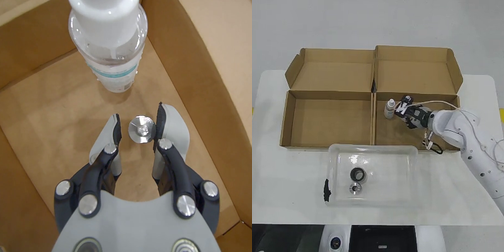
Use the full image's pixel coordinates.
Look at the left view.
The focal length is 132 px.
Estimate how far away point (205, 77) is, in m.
0.115
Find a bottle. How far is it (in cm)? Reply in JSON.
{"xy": [108, 38], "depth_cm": 5.5}
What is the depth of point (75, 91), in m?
0.152
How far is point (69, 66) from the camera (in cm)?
15.1
